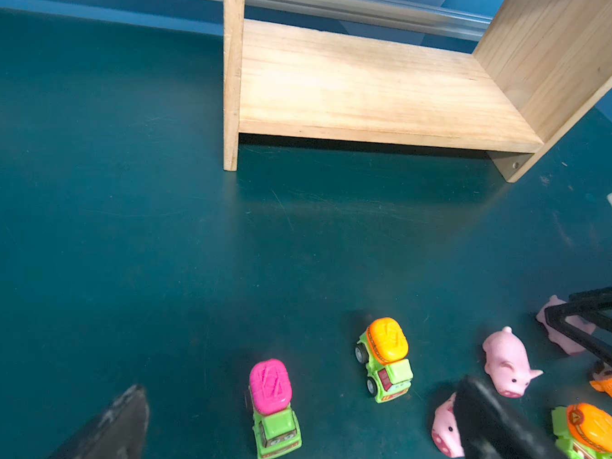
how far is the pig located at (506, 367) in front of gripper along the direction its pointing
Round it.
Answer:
4 inches.
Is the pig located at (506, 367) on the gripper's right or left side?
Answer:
Right.
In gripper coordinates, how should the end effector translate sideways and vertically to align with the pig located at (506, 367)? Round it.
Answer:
Right: 7 inches, then down: 5 inches.
